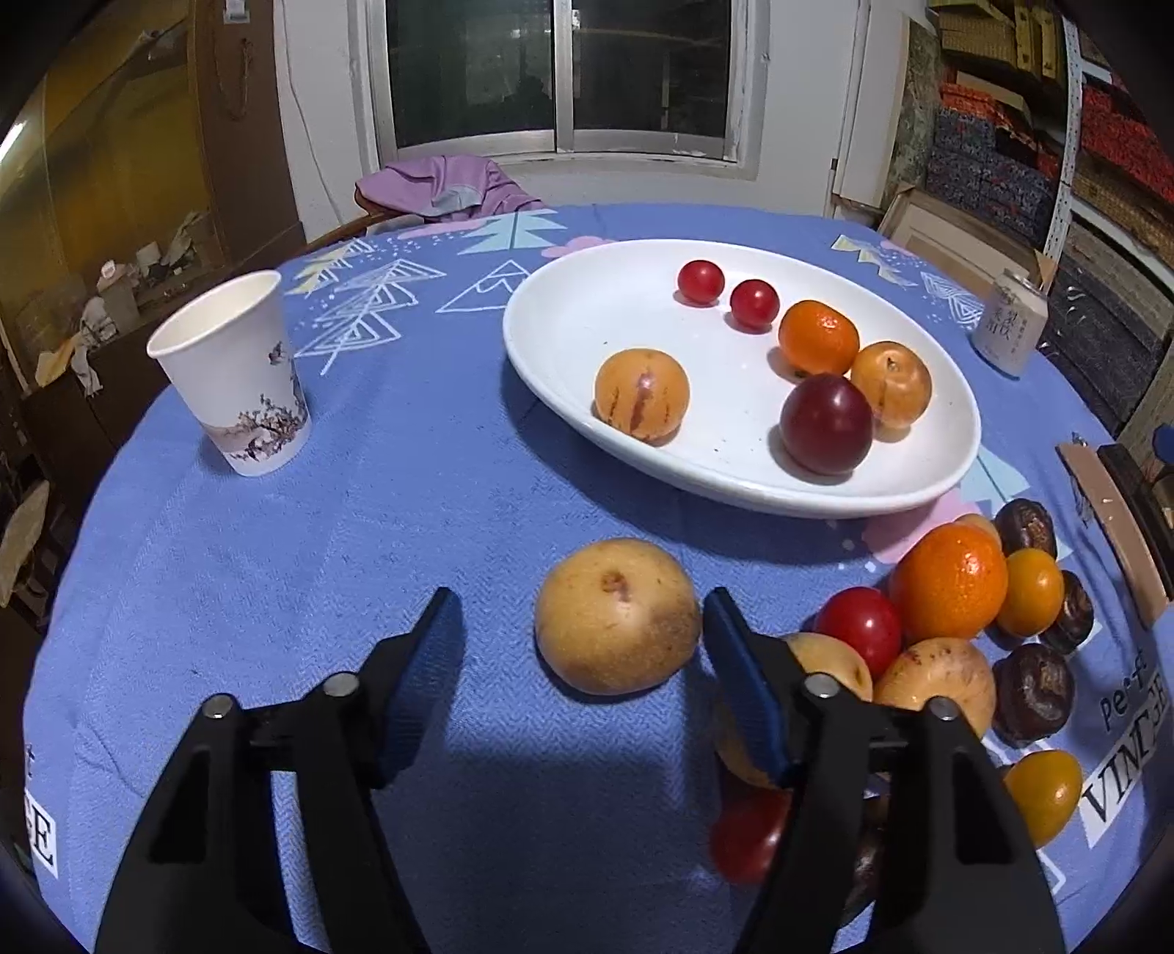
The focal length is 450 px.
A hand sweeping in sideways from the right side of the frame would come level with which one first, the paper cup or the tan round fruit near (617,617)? the tan round fruit
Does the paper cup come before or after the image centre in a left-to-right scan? before
